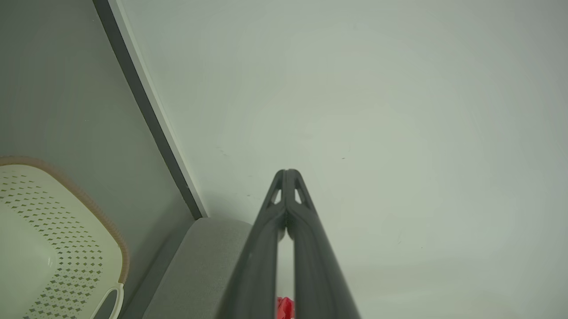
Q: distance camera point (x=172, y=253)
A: About 23.7in
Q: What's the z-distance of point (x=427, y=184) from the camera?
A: About 26.7in
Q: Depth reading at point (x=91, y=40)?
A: About 18.7in
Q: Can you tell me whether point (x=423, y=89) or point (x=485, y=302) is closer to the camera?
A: Point (x=423, y=89)
